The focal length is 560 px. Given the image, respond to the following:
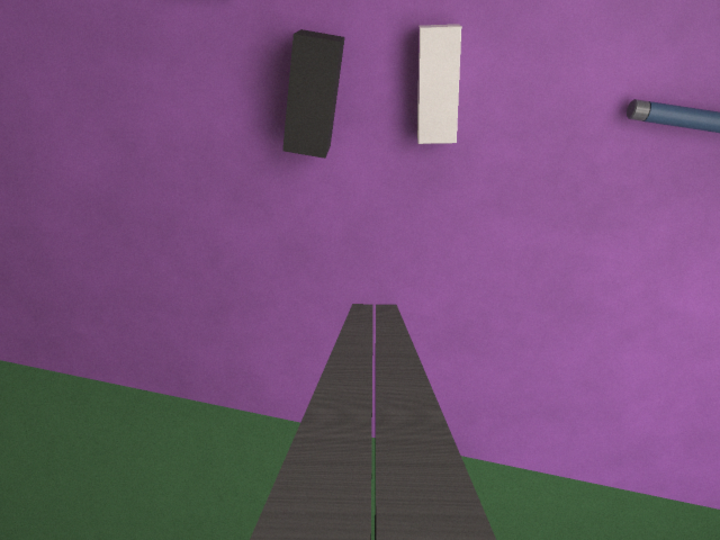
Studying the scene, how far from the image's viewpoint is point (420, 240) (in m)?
0.482

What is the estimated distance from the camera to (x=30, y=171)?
0.475 metres

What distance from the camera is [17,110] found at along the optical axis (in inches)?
17.76

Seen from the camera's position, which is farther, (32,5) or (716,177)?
(716,177)

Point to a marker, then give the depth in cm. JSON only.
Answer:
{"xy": [674, 115], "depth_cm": 40.7}

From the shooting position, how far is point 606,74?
1.347 ft

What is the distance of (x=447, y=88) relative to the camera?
40.3cm

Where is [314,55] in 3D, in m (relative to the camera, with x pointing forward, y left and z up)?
(0.385, 0.031, 0.148)

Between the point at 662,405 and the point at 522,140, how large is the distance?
0.311 meters

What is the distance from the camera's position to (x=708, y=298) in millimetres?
491

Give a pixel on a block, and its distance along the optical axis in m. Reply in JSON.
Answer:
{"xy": [438, 82], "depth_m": 0.402}

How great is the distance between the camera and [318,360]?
0.550 m

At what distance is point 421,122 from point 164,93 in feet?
0.661

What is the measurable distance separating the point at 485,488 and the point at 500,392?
4.475 feet

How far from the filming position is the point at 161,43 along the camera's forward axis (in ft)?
1.378

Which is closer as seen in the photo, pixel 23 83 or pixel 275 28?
pixel 275 28

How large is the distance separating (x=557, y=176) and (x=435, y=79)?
0.130 metres

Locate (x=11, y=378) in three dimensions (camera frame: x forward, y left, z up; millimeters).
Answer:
(1674, 1042, -325)

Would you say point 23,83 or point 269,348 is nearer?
point 23,83
